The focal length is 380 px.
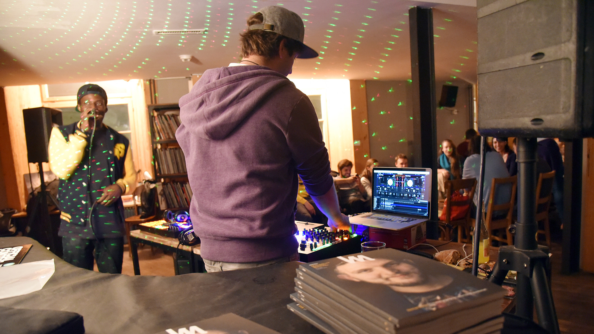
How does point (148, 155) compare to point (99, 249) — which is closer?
point (99, 249)

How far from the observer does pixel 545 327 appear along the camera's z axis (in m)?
0.75

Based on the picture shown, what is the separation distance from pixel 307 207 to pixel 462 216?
157 centimetres

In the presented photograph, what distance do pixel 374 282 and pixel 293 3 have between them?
8.53 ft

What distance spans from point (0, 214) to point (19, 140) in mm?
1640

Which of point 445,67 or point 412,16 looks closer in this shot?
point 412,16

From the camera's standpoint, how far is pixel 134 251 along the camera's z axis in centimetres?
254

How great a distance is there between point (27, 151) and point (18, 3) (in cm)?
193

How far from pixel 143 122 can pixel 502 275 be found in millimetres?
6110

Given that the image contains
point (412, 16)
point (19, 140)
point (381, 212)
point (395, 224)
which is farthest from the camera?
point (19, 140)

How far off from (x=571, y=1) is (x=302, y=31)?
0.71 m

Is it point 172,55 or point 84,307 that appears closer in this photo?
point 84,307

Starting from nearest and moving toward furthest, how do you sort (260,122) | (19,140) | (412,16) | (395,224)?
(260,122) → (395,224) → (412,16) → (19,140)

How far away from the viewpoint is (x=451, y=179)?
5.04 metres

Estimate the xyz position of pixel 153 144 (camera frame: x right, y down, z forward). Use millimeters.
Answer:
(-1851, -290, 4875)

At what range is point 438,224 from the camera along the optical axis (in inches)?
149

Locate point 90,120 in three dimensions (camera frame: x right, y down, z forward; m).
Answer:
(-1.17, -0.26, 2.13)

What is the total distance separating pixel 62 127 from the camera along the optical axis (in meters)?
2.21

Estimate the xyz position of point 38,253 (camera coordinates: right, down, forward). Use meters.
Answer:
(-0.85, 0.29, 1.24)

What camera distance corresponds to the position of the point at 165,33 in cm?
336

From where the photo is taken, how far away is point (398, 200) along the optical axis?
2141mm

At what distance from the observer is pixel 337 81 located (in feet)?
22.9

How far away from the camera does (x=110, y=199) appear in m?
2.06
